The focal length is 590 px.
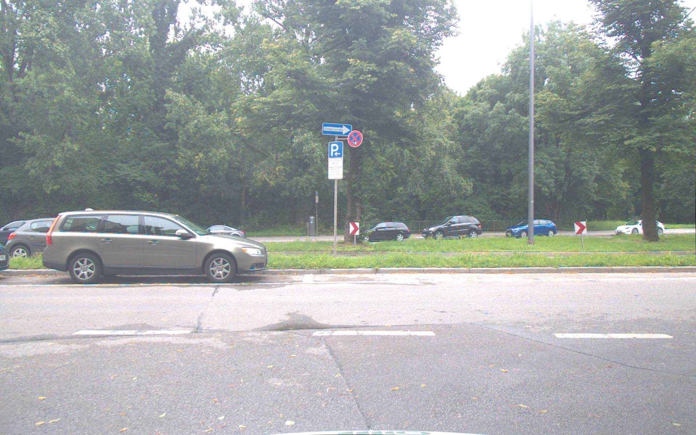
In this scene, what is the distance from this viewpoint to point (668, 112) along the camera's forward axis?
96.9 ft

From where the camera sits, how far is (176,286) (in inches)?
502

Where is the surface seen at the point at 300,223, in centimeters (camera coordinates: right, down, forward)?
(-475, 77, 5216)

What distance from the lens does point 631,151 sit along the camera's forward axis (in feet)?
101

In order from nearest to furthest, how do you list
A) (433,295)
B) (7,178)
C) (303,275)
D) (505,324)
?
1. (505,324)
2. (433,295)
3. (303,275)
4. (7,178)

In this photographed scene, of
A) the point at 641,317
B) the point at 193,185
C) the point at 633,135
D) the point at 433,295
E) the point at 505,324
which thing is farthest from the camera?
the point at 193,185

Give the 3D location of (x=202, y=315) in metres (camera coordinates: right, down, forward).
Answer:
(-2.30, 1.48, 8.91)

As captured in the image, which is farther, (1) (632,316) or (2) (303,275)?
(2) (303,275)

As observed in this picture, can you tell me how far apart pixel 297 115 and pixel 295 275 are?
13.1 metres

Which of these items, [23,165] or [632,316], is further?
[23,165]

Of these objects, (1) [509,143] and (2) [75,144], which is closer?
(2) [75,144]

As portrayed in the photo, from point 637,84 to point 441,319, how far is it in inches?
990

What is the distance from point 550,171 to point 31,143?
41.5 metres

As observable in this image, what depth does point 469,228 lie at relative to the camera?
45.0 meters

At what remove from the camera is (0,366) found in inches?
233

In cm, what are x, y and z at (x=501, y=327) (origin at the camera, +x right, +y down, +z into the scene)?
(202, 148, 797)

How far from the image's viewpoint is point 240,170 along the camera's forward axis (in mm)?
50823

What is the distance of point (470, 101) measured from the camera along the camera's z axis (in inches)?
2473

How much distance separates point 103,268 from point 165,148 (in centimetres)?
3759

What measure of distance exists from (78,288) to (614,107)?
86.9 ft

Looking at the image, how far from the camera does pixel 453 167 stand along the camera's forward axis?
51.5 m

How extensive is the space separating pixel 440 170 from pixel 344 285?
38.9 metres

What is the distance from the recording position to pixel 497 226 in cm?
5759
